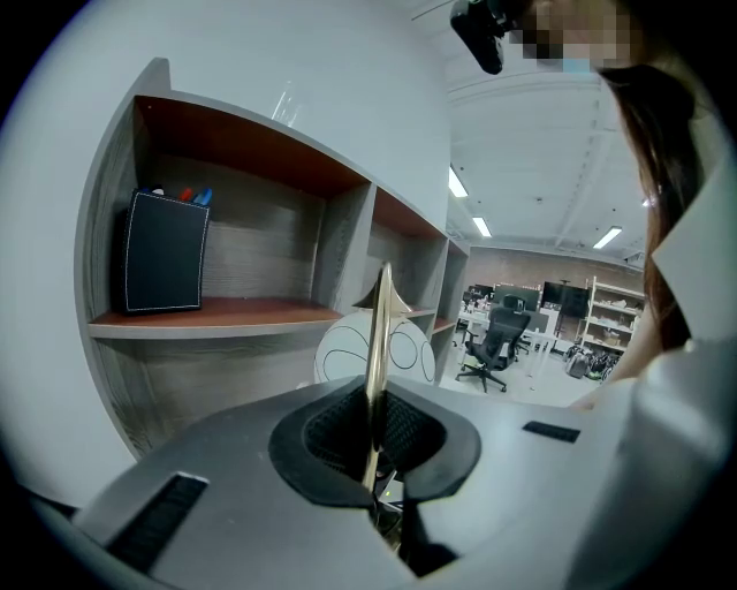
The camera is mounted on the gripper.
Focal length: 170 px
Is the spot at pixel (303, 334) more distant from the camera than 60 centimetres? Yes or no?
No
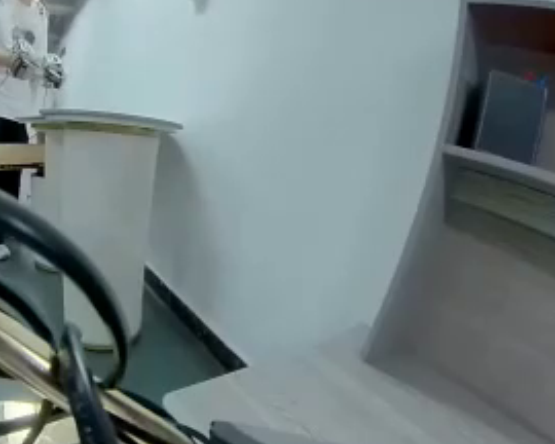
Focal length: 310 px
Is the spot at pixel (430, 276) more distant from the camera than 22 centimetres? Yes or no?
Yes
